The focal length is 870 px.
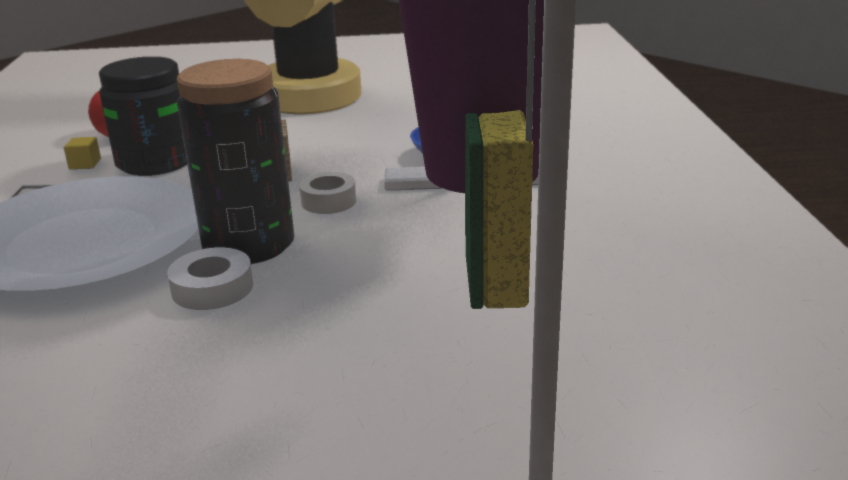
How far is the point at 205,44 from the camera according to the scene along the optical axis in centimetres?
129.8

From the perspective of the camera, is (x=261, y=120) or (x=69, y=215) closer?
(x=261, y=120)

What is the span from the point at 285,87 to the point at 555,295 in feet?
2.367

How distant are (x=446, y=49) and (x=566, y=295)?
0.290 metres

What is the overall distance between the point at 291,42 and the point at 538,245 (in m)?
0.733

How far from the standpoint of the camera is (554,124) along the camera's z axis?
29.7 centimetres

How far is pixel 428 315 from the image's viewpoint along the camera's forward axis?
61.7 cm

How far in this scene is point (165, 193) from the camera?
0.788 m

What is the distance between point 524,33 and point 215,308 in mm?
347

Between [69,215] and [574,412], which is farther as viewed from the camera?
[69,215]

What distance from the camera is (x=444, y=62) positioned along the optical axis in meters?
0.397

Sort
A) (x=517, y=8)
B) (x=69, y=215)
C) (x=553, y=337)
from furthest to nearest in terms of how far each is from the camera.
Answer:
(x=69, y=215) > (x=517, y=8) > (x=553, y=337)

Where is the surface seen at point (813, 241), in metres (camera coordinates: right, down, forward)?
(0.313, 0.001, 0.696)

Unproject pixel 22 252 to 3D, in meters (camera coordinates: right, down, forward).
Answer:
(-0.331, 0.010, 0.714)

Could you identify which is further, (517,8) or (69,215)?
(69,215)

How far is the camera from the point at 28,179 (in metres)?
0.860

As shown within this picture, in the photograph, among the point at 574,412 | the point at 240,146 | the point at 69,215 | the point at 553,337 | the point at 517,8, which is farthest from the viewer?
the point at 69,215

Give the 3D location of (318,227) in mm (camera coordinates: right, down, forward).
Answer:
(-91, -11, 746)

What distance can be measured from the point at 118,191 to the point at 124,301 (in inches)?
7.33

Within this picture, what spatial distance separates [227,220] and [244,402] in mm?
179

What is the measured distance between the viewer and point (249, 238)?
2.215ft

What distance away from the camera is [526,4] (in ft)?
1.249

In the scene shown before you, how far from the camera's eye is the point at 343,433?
0.508 m
